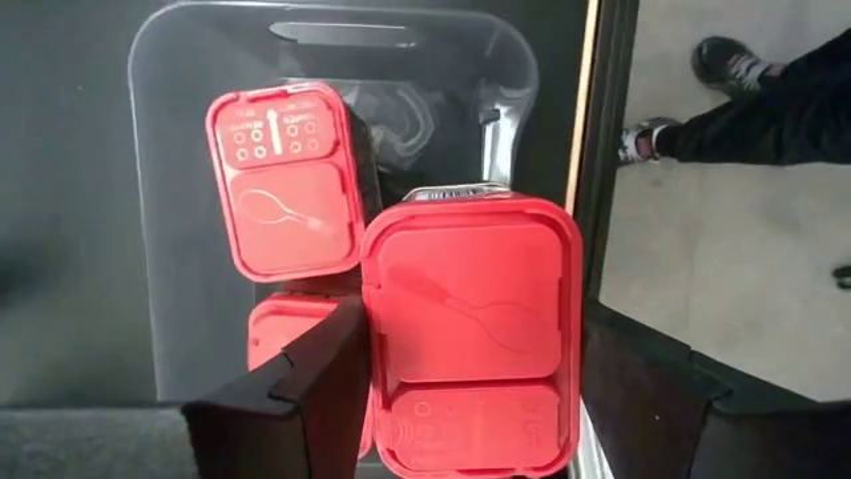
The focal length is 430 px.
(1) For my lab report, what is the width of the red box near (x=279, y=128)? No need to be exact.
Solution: 5 centimeters
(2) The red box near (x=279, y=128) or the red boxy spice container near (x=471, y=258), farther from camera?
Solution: the red box
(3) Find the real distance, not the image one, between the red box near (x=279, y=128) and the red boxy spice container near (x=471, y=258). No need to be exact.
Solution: 9 centimeters
